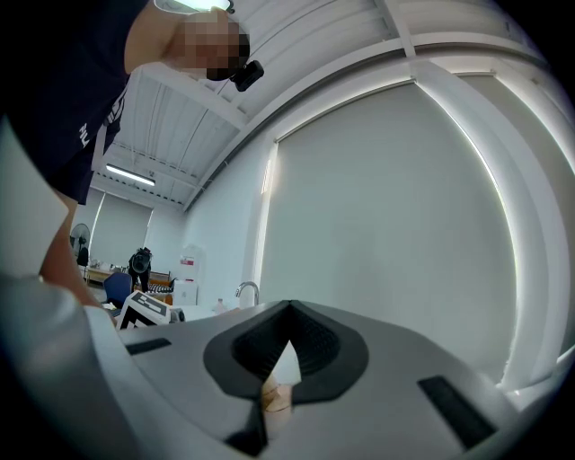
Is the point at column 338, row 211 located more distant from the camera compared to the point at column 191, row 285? no
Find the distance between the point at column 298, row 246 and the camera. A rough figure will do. About 89 cm.
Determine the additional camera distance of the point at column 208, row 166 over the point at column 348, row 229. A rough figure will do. Around 146 cm, I think.
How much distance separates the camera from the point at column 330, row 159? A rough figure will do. 92 cm from the camera.
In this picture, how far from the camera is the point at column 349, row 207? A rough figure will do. Estimated at 75 cm.
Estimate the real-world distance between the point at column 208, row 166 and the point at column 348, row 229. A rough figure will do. Looks like 267 cm.
